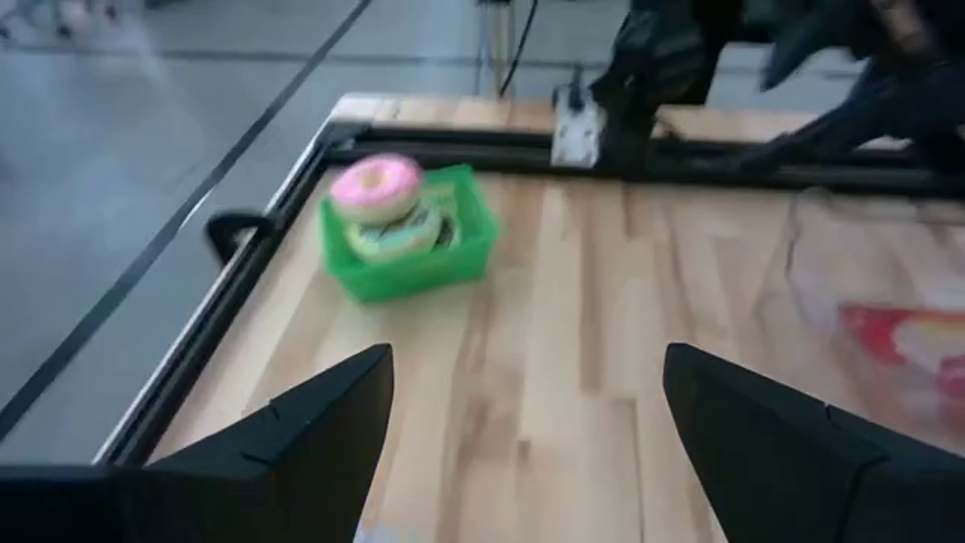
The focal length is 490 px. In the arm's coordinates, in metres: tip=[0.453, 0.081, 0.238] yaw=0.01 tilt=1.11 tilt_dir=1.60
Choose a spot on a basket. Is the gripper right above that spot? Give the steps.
Basket: pixel (407, 272)
Where the gripper would land: below the image
Error right in the image ≈ -0.093 m
Error up in the image ≈ 0.242 m
Image right, in the arm's axes = (cos(yaw), sin(yaw)) = (cos(0.01), sin(0.01)) = (1.000, 0.010)
Image up, in the arm's axes = (-sin(yaw), cos(yaw)) = (-0.010, 1.000)
Move = error right × image right + error up × image up = -0.093 × (1.000, 0.010) + 0.242 × (-0.010, 1.000) = (-0.095, 0.241) m
Target = tip + move = (0.453, 0.081) + (-0.095, 0.241) = (0.358, 0.322) m
Length of the move = √((-0.095)² + 0.241²) = 0.259 m
Lined up (within 0.02 m)? 0.259 ≥ 0.02, so no
